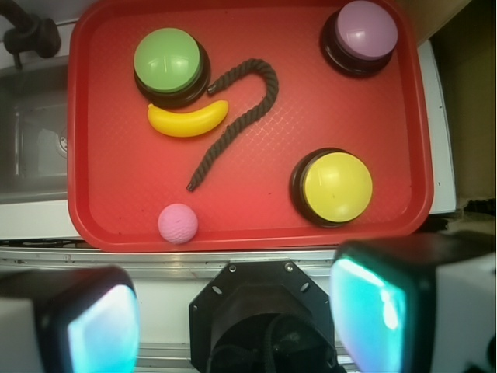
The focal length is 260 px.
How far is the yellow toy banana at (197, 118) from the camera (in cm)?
30.2
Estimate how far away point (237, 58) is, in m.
0.307
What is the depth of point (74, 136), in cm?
29.4
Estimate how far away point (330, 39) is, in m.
0.293
